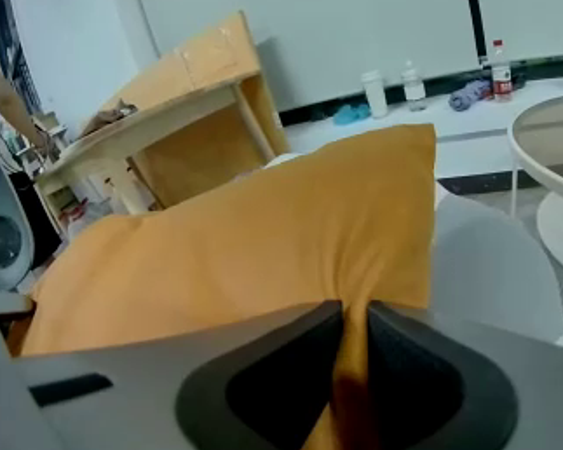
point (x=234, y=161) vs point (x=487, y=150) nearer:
point (x=487, y=150)
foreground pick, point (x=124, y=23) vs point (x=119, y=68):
point (x=124, y=23)
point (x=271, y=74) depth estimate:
120 cm
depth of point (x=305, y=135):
120 cm
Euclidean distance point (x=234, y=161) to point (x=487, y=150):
121 cm
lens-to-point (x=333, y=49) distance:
97 cm
